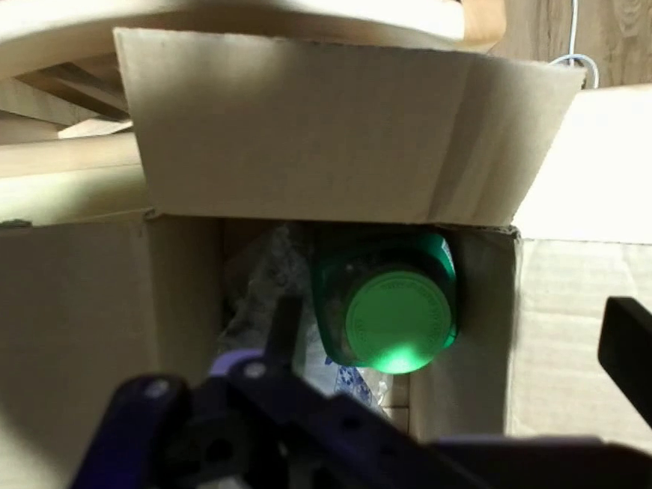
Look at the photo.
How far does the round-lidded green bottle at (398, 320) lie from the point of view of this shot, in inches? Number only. 11.6
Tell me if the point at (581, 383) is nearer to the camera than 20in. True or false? True
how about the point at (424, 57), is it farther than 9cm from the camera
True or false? True
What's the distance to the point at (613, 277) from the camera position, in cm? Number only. 23.5
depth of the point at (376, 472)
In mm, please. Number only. 80
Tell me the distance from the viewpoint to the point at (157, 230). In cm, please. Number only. 24.6
